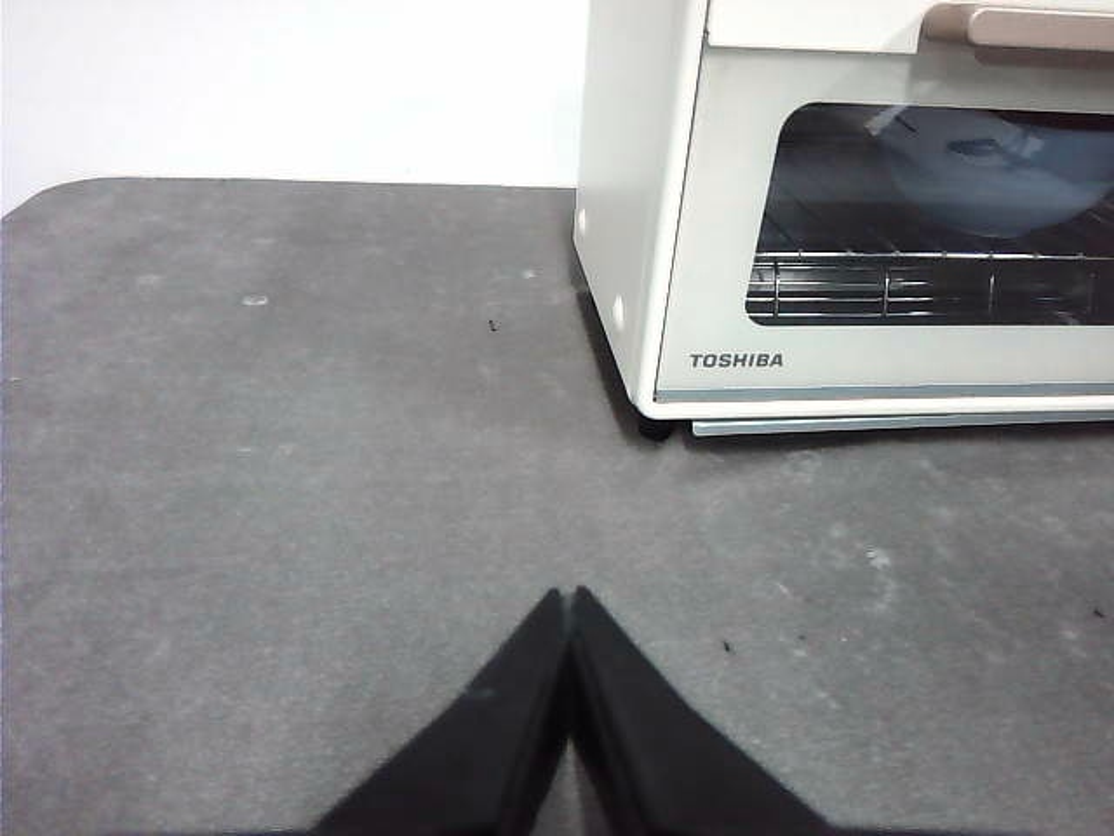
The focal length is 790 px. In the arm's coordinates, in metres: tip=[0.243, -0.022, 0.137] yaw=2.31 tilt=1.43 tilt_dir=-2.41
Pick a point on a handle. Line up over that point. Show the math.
Handle: pixel (1073, 35)
Going straight down, the gripper lands: below the picture
Offset right in the picture ≈ 0.156 m
Offset up in the picture ≈ 0.183 m
Picture right, in the arm's axes = (cos(yaw), sin(yaw)) = (cos(2.31), sin(2.31)) = (-0.674, 0.739)
Picture up, in the arm's axes = (-sin(yaw), cos(yaw)) = (-0.739, -0.674)
Move = offset right * picture right + offset up * picture up = 0.156 * (-0.674, 0.739) + 0.183 * (-0.739, -0.674) = (-0.240, -0.008) m
Goal = tip + move = (0.243, -0.022) + (-0.240, -0.008) = (0.003, -0.030) m
Length of the move = sqrt((-0.240)^2 + (-0.008)^2) = 0.240 m
Lined up already (within 0.02 m)? 0.240 >= 0.02, so no
